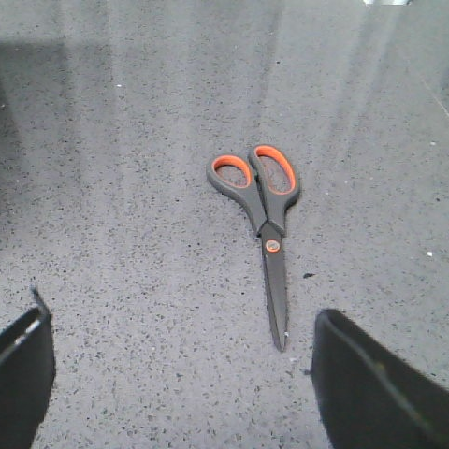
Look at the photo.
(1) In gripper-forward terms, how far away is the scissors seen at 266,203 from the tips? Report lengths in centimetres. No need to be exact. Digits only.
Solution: 25
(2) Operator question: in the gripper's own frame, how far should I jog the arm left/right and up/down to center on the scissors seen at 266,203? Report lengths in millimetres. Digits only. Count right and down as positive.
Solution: [66, 52]
